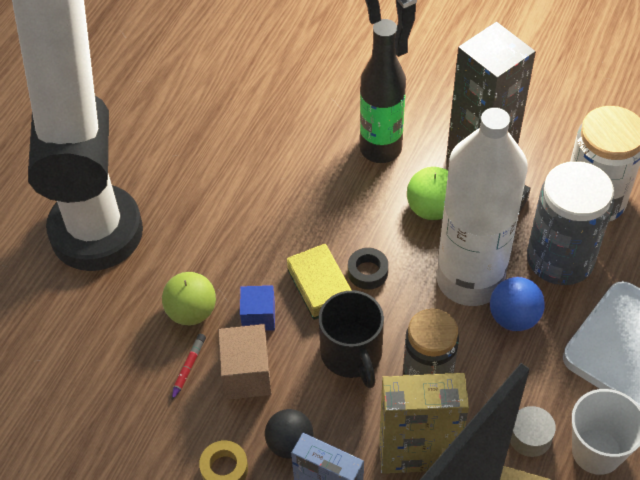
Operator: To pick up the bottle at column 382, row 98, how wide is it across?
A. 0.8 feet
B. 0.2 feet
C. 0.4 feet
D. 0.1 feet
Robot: B
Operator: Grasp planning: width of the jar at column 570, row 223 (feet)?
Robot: 0.3 feet
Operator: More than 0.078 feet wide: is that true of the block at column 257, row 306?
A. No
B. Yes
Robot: B
